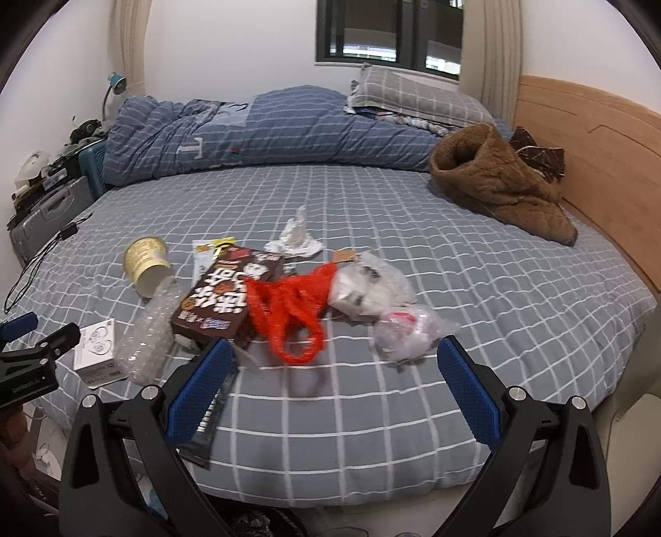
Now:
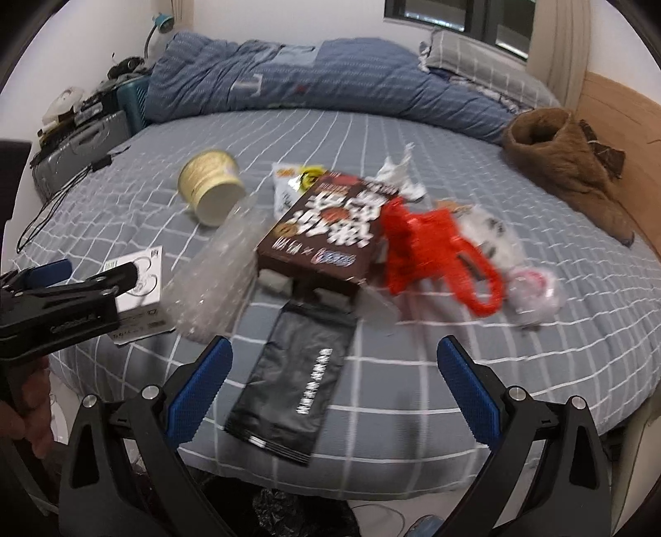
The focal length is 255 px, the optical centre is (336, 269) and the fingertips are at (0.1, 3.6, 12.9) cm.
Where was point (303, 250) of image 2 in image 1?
[197, 319]
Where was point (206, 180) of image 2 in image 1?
[141, 264]
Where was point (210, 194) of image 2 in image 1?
[144, 275]
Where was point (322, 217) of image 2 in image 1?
[214, 291]
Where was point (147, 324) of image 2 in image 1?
[108, 374]
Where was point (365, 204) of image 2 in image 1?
[247, 276]
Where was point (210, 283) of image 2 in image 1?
[139, 346]
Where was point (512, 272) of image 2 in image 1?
[382, 314]
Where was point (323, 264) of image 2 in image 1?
[208, 329]
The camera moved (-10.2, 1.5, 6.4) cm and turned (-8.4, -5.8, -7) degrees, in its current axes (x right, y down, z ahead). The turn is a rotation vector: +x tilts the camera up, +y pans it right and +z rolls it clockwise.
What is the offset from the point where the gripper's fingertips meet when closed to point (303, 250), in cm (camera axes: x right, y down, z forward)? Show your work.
In image 1: (197, 319)
Lens distortion: too large to triangulate
Depth ≈ 19.5 cm
Right of the camera = (x − centre x) × depth ÷ focal length = (303 − 336) × 19.5 ÷ 255 = -2.5 cm
Down from the camera = (y − centre y) × depth ÷ focal length = (250 − 269) × 19.5 ÷ 255 = -1.5 cm
Offset = (right, down, depth) − fingertips = (-2.5, -1.5, 19.5) − (0.1, 3.6, 12.9) = (-2.6, -5.1, 6.6) cm
Between the fingers? no
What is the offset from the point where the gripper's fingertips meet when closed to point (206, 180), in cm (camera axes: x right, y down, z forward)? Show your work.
In image 1: (141, 264)
Lens distortion: too large to triangulate
Depth ≈ 23.9 cm
Right of the camera ≈ -14.1 cm
Down from the camera ≈ -9.6 cm
Offset = (right, down, depth) − fingertips = (-14.1, -9.6, 23.9) − (0.1, 3.6, 12.9) = (-14.2, -13.2, 11.0) cm
Between the fingers? no
